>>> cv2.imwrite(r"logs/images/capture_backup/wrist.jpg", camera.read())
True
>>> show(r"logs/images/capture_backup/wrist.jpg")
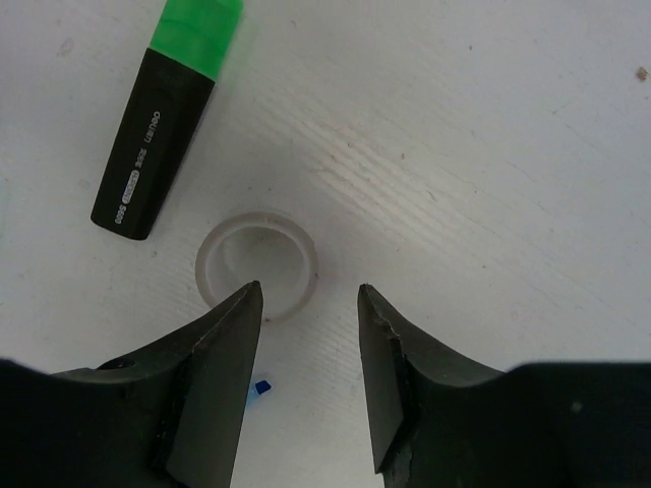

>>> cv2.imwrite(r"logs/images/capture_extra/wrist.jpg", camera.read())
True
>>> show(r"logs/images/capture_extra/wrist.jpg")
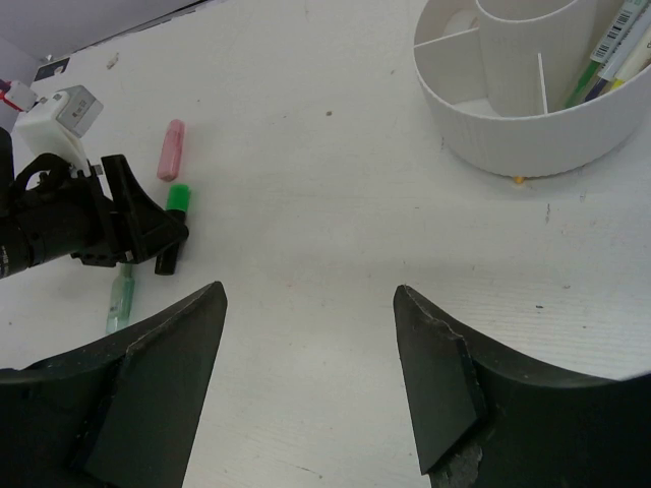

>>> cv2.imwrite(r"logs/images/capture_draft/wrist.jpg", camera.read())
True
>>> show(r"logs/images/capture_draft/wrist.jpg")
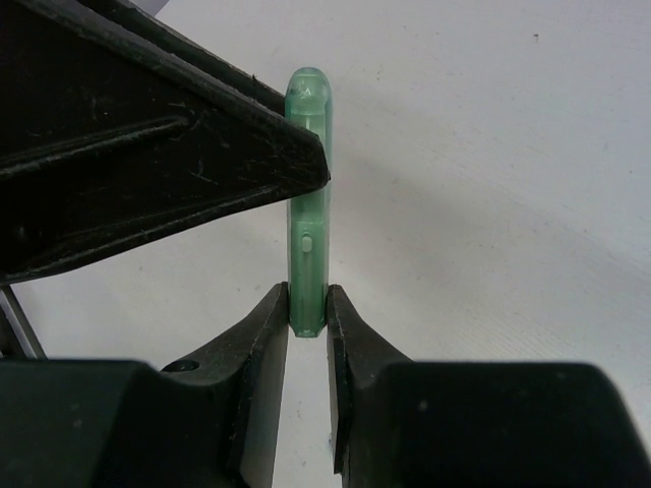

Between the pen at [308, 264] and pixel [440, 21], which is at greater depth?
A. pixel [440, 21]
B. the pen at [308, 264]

A

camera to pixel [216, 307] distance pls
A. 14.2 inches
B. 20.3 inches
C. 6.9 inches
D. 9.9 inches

A

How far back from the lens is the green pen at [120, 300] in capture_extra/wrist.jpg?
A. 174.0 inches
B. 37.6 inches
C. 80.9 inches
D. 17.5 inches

D

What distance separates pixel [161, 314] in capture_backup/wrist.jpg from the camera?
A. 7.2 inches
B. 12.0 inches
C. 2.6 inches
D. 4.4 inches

A

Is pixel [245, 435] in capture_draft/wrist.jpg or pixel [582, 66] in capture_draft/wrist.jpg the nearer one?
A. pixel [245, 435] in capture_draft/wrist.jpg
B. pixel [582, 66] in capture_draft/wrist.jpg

A

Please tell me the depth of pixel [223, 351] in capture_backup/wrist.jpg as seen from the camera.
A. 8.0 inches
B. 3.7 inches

B

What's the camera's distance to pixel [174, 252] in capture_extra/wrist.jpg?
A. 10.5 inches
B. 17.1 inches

B

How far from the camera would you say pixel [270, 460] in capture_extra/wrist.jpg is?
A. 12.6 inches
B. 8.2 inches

A

